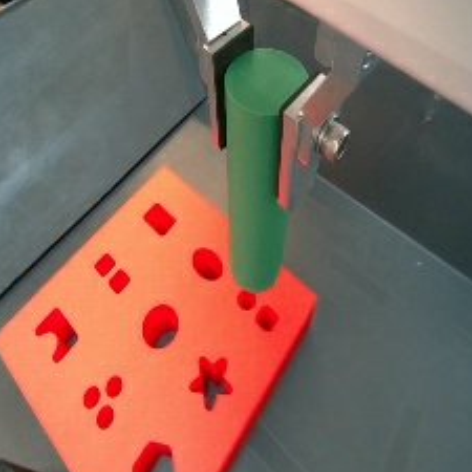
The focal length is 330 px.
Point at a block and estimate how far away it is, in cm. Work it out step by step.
Position in the image: (143, 353)
Edge pixels: (64, 264), (244, 437)
Apparent span = sqrt((244 - 64)**2 + (437 - 264)**2) = 250 px
Real span ~ 23.1 cm
Depth = focal length * real span / apparent span = 330 * 23.1 / 250 = 30.5 cm
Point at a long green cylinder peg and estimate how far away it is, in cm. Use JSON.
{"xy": [259, 82], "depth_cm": 12.7}
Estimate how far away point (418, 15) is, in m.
0.06
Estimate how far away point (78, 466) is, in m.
0.26
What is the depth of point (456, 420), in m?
0.32
